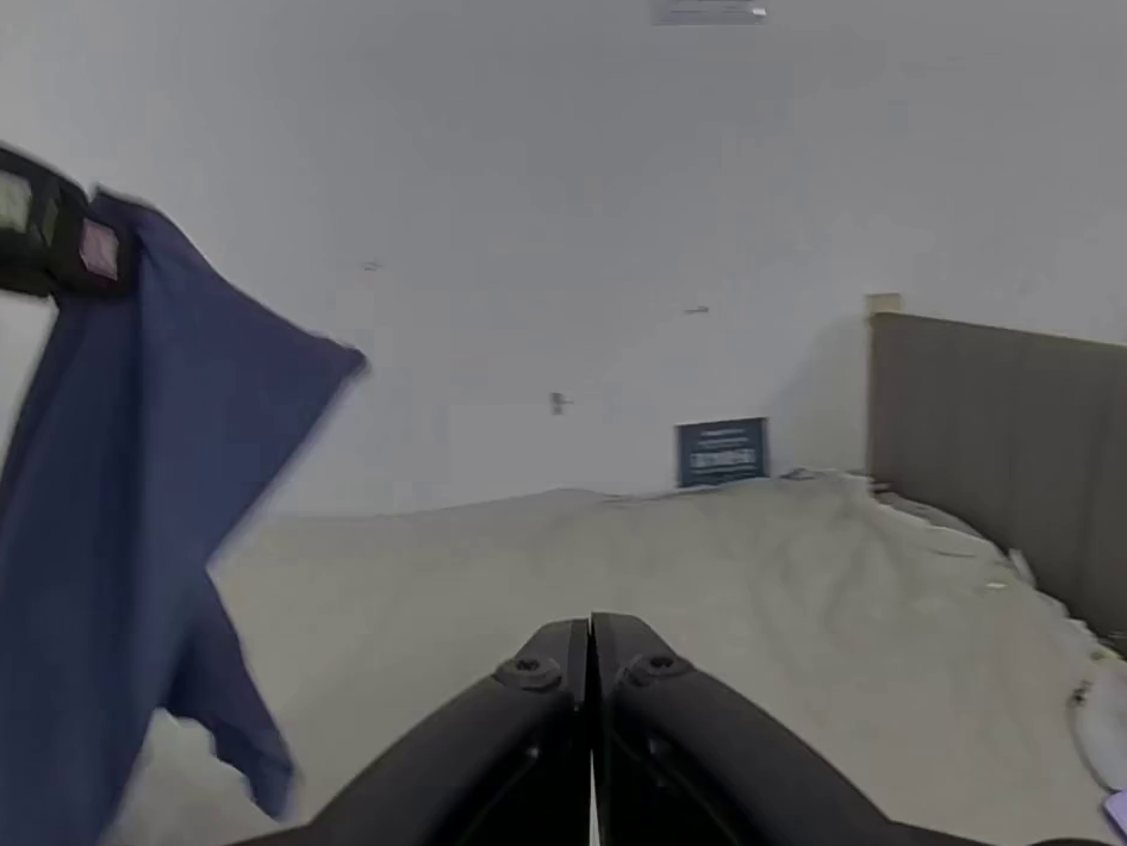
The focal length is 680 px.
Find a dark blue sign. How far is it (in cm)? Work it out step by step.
Location: (717, 453)
Endpoints: (677, 456), (766, 448)
Size in the image = sqrt((766 - 677)^2 + (456 - 448)^2) = 89 px
Actual size: about 17.6 cm
Distance from the camera = focal length * actual size / size in the image = 680 * 17.6 / 89 = 134.5 cm
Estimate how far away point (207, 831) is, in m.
0.380
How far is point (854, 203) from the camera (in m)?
1.257
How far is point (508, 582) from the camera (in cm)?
86.7
